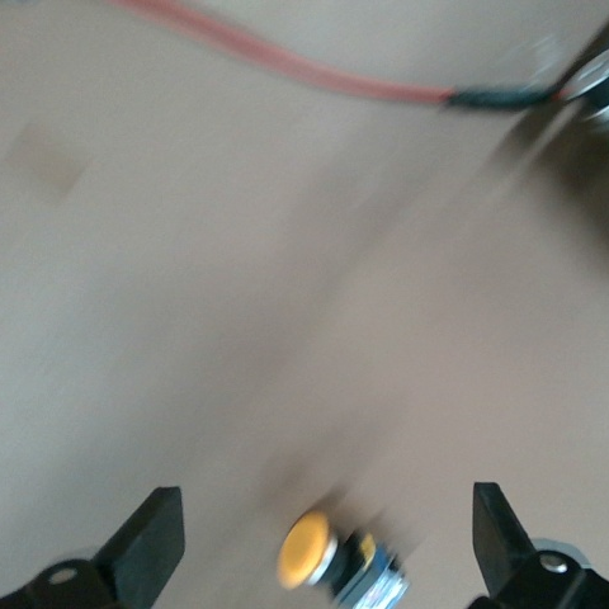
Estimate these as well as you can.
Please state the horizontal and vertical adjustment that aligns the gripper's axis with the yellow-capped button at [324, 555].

left 12 millimeters; down 93 millimeters

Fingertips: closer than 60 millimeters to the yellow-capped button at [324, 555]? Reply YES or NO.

NO

